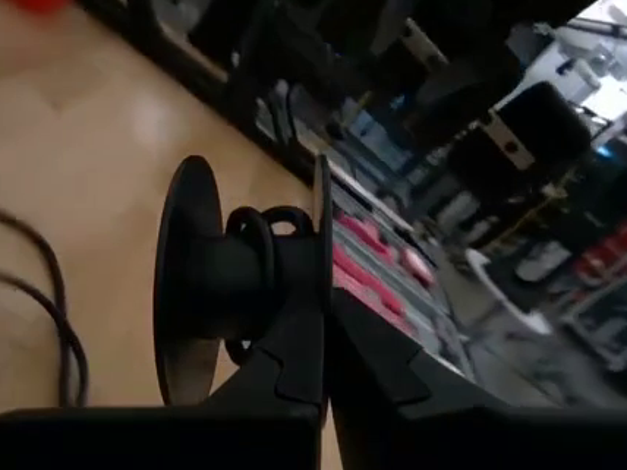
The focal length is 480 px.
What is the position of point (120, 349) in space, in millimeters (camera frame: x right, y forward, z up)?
(-103, 246, -61)

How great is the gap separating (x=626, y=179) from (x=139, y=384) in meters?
1.726

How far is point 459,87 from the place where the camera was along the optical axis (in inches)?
8.62

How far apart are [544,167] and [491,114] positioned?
39 millimetres

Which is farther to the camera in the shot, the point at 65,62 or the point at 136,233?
the point at 65,62

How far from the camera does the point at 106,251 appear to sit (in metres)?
0.288

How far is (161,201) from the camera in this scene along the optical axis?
1.221ft

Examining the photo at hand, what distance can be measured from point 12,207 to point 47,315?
7.5cm

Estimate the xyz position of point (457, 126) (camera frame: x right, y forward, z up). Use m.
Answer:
(0.072, 0.245, 0.055)

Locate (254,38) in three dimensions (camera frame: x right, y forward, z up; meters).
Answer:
(-0.072, 0.559, 0.233)

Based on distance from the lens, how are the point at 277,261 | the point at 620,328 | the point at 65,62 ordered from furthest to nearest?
the point at 620,328, the point at 65,62, the point at 277,261

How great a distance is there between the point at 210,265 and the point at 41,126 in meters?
0.282

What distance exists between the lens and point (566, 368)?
3.767m

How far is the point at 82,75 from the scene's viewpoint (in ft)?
1.385

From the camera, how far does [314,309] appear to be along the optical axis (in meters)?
0.091

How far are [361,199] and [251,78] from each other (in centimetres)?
23.3

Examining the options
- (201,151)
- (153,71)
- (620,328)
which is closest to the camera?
(201,151)

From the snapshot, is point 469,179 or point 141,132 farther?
point 141,132

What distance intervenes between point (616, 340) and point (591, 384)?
0.378 meters

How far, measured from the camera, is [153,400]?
240 mm

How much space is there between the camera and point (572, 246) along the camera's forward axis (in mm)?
1669

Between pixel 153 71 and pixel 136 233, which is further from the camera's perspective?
pixel 153 71

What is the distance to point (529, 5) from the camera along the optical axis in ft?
0.774
